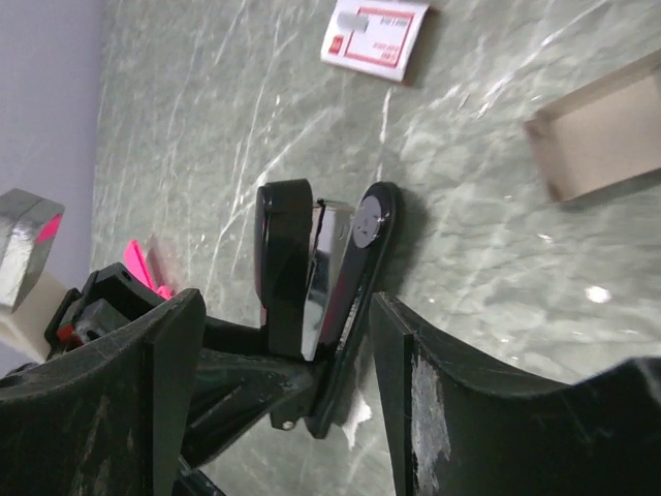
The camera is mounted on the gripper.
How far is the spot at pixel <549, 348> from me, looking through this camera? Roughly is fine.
197 millimeters.
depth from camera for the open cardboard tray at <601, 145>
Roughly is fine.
183 millimeters.
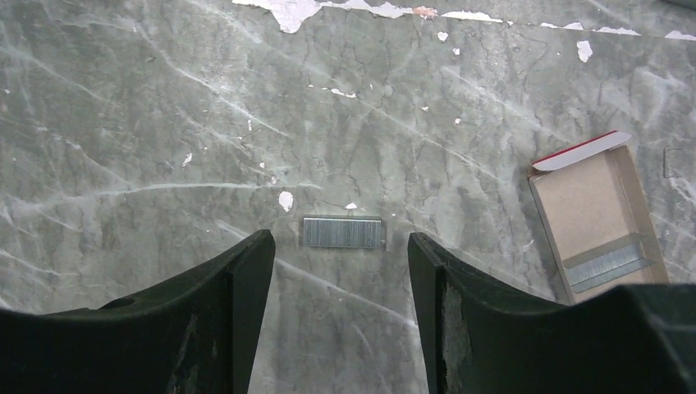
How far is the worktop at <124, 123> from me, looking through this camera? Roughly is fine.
155 millimeters.
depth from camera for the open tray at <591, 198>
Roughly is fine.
155 millimeters.
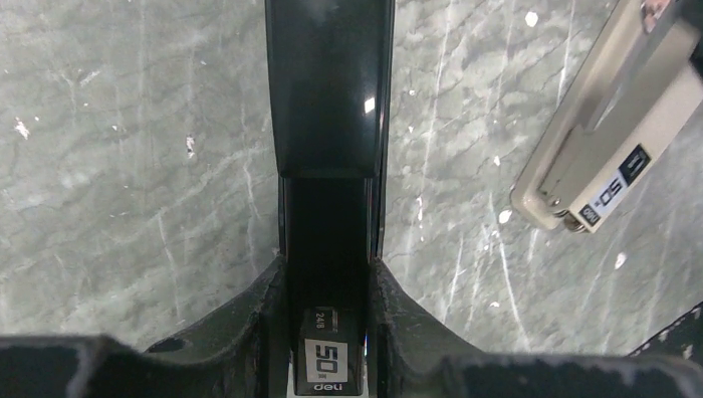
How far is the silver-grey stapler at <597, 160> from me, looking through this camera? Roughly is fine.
193 millimeters.
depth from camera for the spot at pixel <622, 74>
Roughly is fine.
222 millimeters.
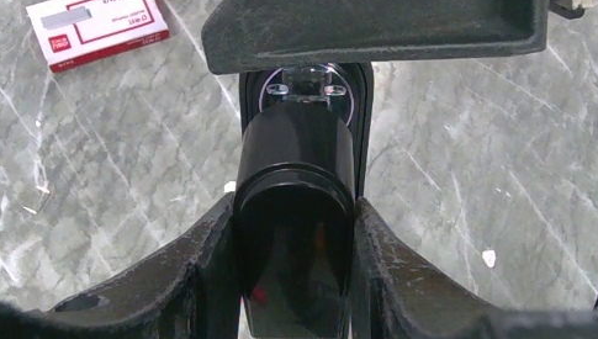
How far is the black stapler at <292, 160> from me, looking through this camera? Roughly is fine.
117 millimeters.
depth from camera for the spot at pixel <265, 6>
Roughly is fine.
125 millimeters.
